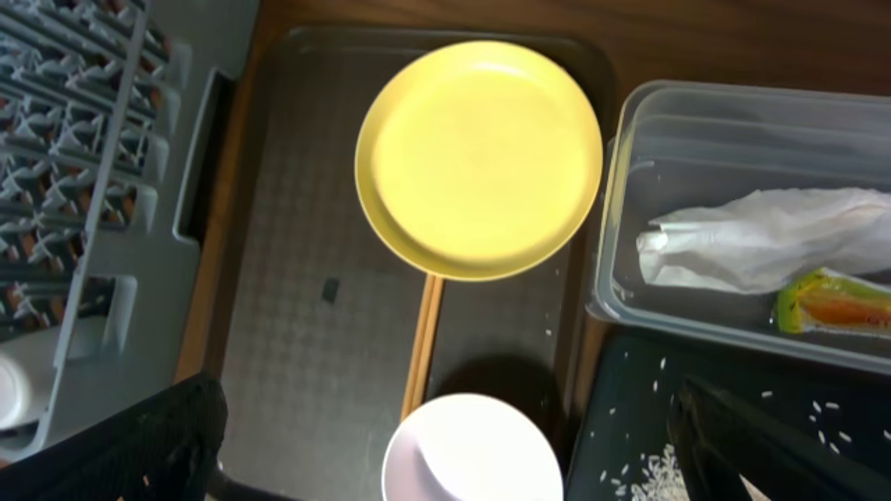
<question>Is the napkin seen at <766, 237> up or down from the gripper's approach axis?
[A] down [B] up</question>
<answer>[A]</answer>
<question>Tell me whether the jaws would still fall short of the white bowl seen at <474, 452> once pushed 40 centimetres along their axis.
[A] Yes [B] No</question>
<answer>[B]</answer>
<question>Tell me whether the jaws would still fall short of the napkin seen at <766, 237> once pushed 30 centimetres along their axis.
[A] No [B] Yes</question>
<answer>[A]</answer>
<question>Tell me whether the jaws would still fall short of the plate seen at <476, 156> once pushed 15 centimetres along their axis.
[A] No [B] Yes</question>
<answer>[B]</answer>
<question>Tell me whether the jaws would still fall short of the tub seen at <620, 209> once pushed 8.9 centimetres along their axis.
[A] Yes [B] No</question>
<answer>[A]</answer>
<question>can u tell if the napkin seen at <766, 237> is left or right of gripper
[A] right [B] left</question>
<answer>[A]</answer>
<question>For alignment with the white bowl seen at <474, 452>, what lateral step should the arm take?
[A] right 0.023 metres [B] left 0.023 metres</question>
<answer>[A]</answer>
